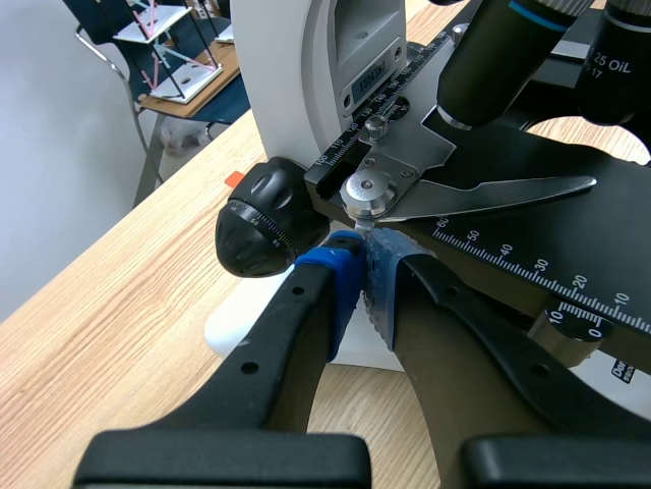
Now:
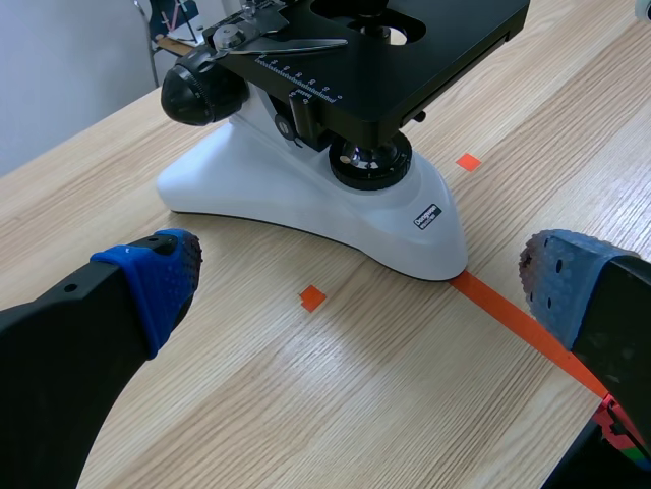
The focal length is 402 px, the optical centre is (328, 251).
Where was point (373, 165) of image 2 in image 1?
hidden
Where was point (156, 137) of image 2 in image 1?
[180, 247]
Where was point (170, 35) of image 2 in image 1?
[153, 93]
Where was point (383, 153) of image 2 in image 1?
hidden
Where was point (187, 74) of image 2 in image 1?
[253, 213]
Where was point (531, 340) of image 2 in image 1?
out of view
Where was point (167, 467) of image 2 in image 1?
out of view
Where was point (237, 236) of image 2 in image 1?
[324, 388]
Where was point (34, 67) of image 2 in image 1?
[12, 151]
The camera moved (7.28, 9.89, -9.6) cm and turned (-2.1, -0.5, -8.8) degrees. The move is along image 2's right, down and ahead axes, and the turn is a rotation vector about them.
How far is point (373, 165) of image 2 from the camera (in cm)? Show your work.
Match in image 1: hidden, so can't triangulate
Depth by eye: about 29.5 cm
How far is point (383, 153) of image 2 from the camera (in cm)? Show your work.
Match in image 1: hidden, so can't triangulate
Depth by eye: about 29.5 cm
